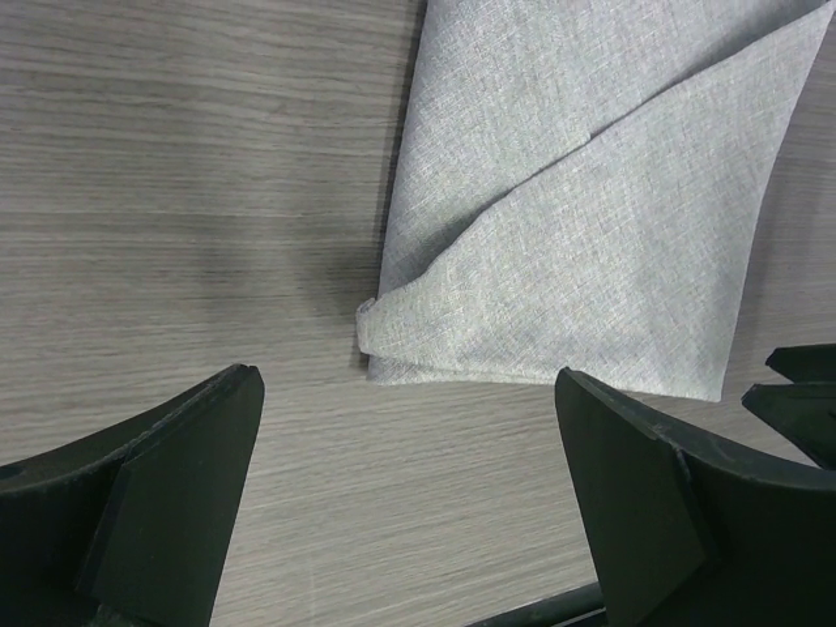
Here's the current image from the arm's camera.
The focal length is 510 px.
From the hand's current position, the light grey cloth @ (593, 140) is to the right.
Measured from the camera, the light grey cloth is 25.6 centimetres away.
